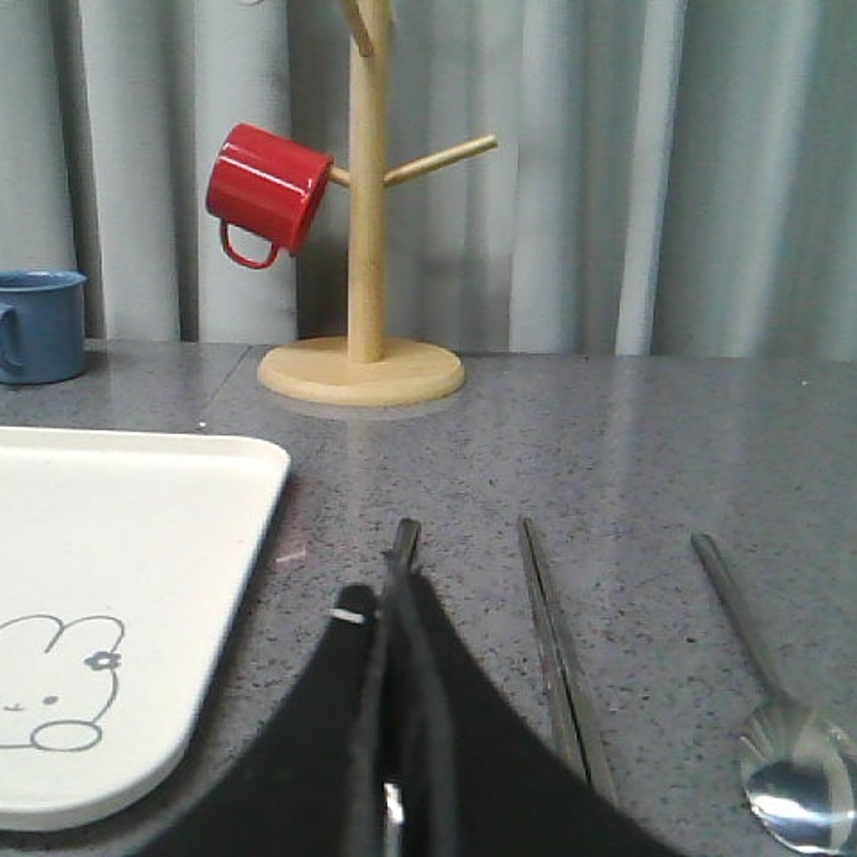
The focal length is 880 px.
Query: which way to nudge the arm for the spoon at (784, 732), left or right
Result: right
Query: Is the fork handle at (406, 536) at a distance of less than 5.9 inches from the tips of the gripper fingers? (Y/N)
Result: N
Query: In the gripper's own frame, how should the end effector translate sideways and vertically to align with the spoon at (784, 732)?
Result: right 12.1 centimetres, down 11.7 centimetres
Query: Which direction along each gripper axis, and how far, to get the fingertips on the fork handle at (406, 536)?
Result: right 1.0 centimetres, down 12.0 centimetres, forward 24.8 centimetres
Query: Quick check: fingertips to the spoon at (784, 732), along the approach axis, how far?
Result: roughly 12.1 centimetres
